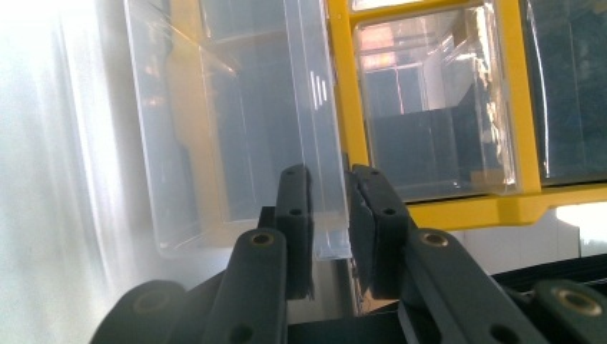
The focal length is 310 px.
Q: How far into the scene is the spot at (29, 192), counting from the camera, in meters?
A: About 0.104 meters
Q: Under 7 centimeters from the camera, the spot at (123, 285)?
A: No
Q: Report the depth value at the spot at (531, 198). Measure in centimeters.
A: About 17.4 centimeters
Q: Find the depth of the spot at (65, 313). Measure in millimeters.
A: About 111 millimeters
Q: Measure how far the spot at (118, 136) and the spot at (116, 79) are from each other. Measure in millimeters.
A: About 29 millimeters
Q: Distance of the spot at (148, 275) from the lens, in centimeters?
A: About 15.5 centimeters
